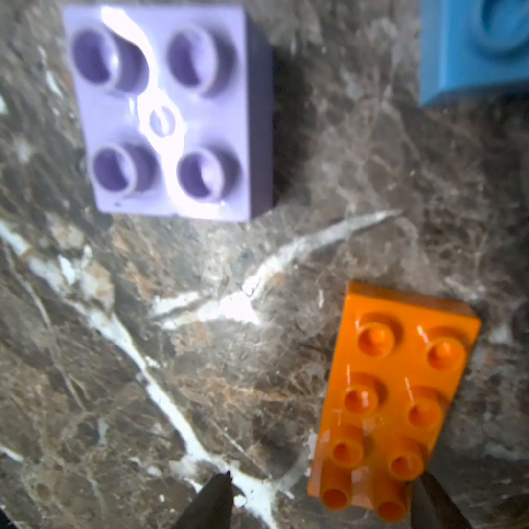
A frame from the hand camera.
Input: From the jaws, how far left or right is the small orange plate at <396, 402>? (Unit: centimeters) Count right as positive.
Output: +2.0
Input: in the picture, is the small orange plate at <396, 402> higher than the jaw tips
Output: yes
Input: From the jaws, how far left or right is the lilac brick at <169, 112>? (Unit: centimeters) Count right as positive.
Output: -2.6
